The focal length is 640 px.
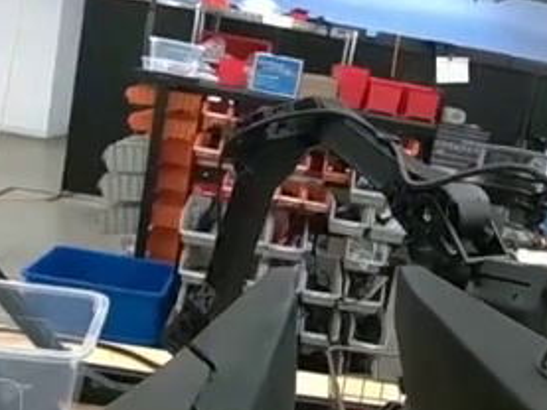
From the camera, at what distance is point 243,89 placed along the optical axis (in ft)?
8.101

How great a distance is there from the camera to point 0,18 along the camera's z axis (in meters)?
5.364

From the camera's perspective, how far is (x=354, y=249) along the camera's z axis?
247.2 centimetres

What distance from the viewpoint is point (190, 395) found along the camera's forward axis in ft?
0.211

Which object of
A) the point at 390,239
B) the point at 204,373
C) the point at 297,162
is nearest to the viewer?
the point at 204,373

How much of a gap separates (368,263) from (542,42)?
12.673ft

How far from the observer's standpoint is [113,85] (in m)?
4.678

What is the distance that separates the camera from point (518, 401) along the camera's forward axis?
0.202 feet

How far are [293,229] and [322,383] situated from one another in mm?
1570

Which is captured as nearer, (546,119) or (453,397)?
(453,397)

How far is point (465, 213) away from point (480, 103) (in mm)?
4774

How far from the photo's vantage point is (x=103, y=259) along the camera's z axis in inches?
106.94

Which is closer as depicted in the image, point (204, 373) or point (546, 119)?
point (204, 373)

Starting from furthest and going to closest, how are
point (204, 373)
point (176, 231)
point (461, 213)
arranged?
point (176, 231), point (461, 213), point (204, 373)

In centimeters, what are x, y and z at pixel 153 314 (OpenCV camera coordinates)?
(-44.7, 40.6, 240.8)

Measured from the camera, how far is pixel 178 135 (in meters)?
2.813

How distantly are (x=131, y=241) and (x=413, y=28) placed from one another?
11.458 ft

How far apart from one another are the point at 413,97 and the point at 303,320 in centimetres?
96.9

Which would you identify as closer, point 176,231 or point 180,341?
point 180,341

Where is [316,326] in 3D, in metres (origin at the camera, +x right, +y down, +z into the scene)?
(0.173, 0.477, 2.545)

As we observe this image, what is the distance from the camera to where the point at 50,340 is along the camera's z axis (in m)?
0.813

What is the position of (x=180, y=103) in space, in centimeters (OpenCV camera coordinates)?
(-40.5, -44.7, 280.1)

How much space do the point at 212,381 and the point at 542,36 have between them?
598.2 cm
